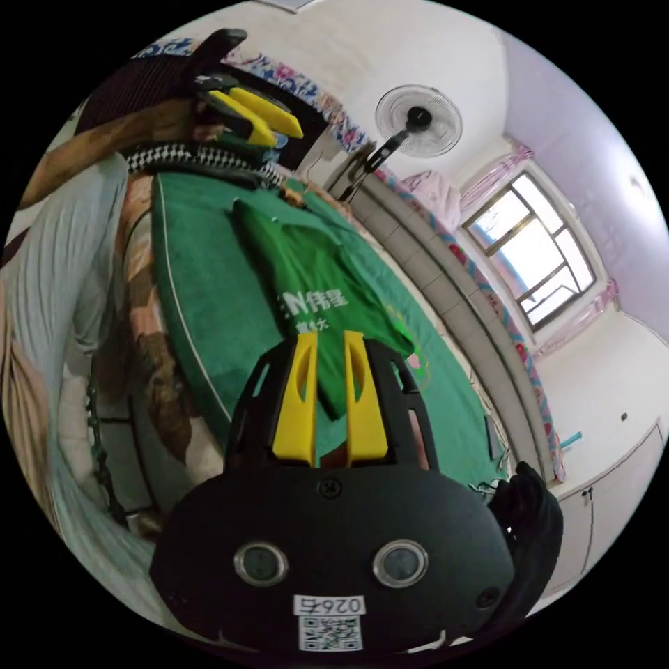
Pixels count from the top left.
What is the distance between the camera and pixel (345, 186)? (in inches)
60.4
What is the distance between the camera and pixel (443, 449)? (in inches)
17.6
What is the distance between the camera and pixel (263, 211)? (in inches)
20.2
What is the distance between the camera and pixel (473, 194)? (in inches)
87.7
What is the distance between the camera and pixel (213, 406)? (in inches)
7.9
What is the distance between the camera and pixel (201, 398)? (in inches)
8.0
